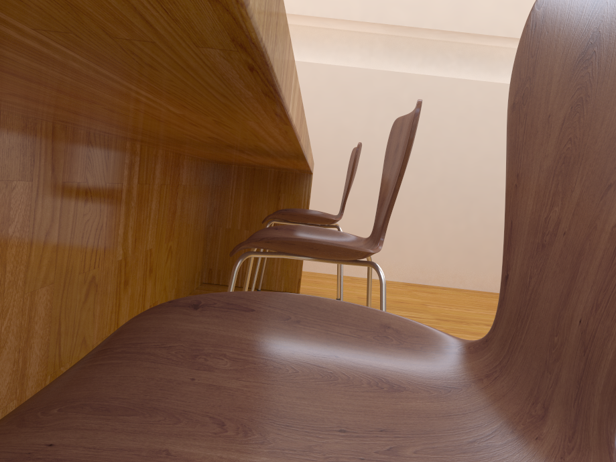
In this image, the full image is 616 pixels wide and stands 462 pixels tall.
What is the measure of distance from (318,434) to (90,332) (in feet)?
3.81

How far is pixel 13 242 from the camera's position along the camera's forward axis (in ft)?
3.17

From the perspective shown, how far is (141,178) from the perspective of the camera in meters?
1.62

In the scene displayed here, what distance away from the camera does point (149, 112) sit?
67 cm

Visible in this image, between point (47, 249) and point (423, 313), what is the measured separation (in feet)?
6.04

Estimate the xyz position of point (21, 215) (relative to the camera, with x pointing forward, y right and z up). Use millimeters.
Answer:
(982, -475, 26)

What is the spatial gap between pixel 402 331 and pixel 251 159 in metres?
1.30

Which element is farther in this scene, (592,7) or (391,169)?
(391,169)

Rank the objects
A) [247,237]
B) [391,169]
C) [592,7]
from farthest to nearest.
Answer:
[247,237] → [391,169] → [592,7]

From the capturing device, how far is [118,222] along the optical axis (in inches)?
58.2

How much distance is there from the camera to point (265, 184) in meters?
2.71

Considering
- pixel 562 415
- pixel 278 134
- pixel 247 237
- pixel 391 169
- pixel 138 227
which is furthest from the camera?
pixel 247 237

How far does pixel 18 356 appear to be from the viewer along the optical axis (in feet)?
3.37

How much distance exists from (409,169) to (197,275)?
1.48m

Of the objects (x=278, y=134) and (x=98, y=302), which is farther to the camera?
(x=98, y=302)

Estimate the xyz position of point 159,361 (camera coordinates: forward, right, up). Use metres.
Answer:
(0.41, -0.10, -0.09)

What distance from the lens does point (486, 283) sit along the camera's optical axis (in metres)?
3.49

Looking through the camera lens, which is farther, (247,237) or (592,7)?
(247,237)

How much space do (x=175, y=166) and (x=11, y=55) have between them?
163 centimetres

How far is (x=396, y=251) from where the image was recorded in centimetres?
349

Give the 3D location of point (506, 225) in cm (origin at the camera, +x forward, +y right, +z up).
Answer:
(45, 15, 0)

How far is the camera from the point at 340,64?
363 centimetres

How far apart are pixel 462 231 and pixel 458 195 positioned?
0.21m
